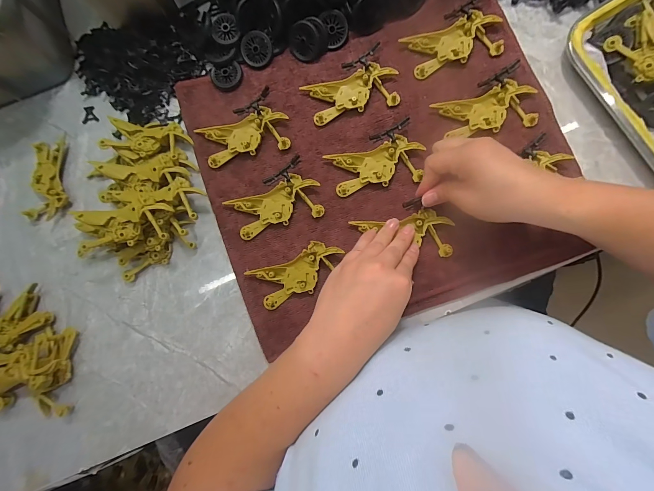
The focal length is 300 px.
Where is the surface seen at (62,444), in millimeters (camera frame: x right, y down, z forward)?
(-312, 234, 352)

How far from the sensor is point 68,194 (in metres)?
0.36

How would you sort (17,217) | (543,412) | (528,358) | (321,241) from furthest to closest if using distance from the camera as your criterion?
(17,217), (321,241), (528,358), (543,412)

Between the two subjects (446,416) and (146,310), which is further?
(146,310)

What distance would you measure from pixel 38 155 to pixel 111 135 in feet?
0.31

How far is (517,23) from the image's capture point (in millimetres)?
344

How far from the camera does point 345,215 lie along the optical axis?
33.5cm

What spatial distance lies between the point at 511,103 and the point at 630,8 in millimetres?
158

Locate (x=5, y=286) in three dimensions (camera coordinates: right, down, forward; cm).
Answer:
(-39.4, 5.0, 36.6)

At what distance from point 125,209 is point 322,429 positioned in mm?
288

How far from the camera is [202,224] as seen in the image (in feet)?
1.15

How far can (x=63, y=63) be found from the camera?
370mm

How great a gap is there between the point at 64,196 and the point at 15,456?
1.056ft

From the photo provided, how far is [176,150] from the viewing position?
0.35 m

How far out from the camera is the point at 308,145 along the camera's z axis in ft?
1.13

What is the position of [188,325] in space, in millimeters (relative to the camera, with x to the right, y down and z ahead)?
(-160, 93, 344)

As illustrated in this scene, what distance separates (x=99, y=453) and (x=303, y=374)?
29.7 centimetres

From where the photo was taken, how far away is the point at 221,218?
0.35 m

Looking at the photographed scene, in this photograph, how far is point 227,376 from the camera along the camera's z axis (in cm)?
34.0

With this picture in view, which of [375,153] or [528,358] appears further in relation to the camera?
[375,153]

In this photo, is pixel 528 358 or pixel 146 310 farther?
pixel 146 310

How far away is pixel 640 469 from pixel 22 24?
2.037 feet

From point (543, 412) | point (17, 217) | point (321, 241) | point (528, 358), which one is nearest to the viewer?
point (543, 412)
